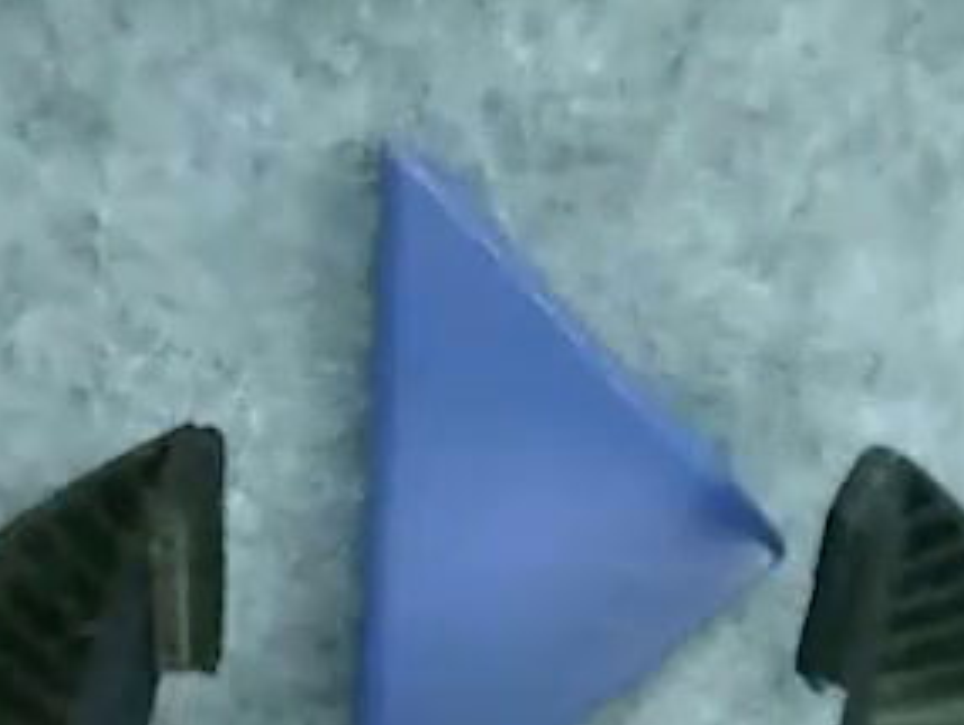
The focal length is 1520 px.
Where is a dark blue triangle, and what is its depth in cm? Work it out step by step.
Position in the image: (503, 537)
Endpoints: (366, 515), (773, 527)
Size in the image = √((773 - 366)² + (527 - 515)²) = 407 px
True size ≈ 3.4 cm
Distance from the camera = focal length × true size / size in the image = 1520 × 3.4 / 407 = 12.7 cm
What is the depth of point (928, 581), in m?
0.104
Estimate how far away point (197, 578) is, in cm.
11.2
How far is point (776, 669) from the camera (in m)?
0.139
